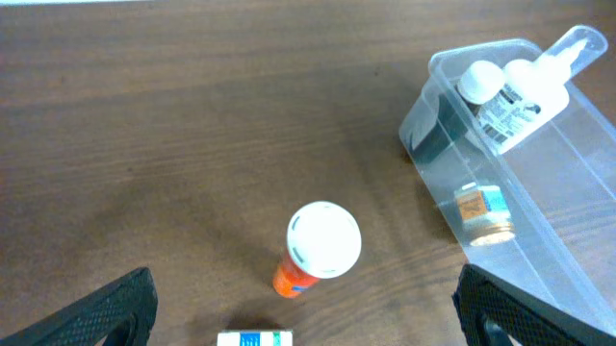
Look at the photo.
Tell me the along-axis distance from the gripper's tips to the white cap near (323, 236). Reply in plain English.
Roughly 44 mm ahead of the tips.
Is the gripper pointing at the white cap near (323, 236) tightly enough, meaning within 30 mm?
Yes
